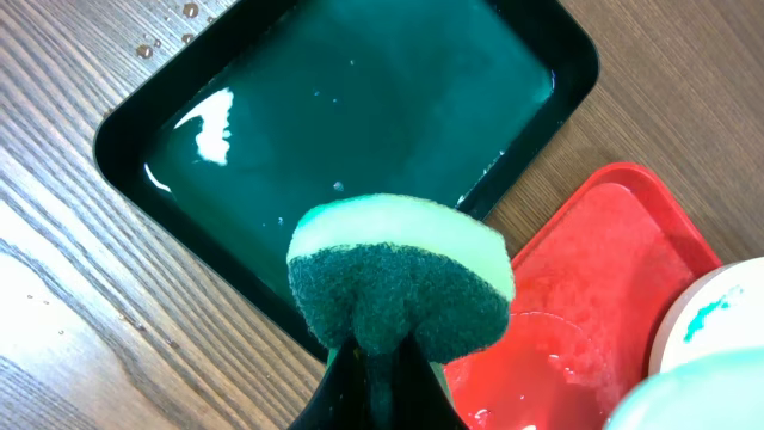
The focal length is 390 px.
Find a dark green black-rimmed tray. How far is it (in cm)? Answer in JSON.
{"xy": [537, 18], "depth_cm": 26.7}
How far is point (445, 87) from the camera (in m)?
0.273
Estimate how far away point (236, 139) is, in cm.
24.1
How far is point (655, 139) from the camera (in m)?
0.320
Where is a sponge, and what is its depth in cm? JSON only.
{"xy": [401, 272], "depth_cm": 7.9}
